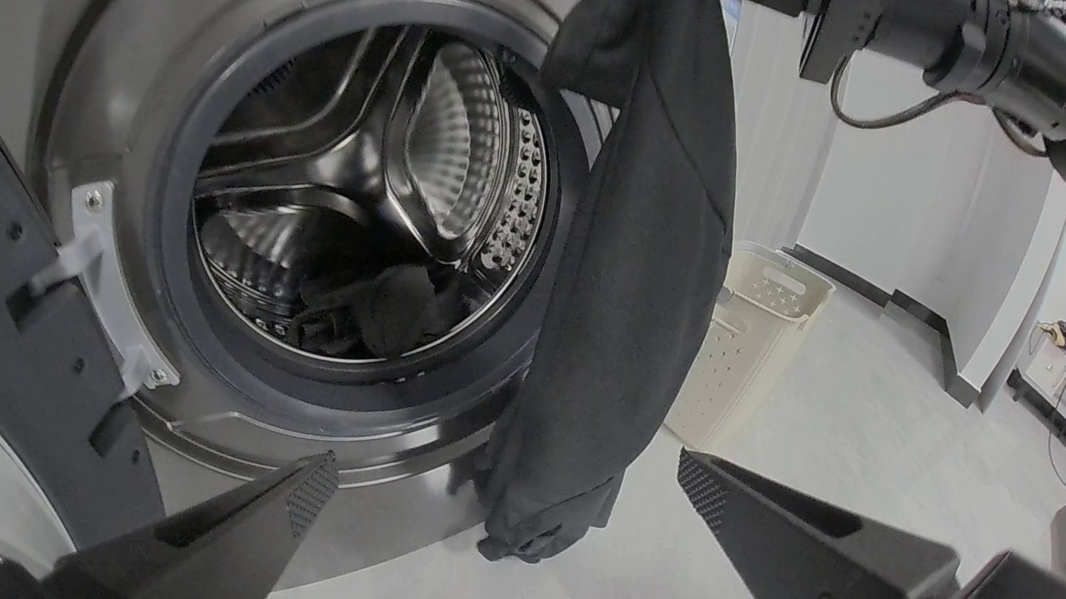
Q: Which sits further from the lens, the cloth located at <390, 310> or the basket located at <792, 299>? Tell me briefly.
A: That would be the basket.
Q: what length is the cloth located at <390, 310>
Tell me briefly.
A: I make the cloth located at <390, 310> about 0.195 m.
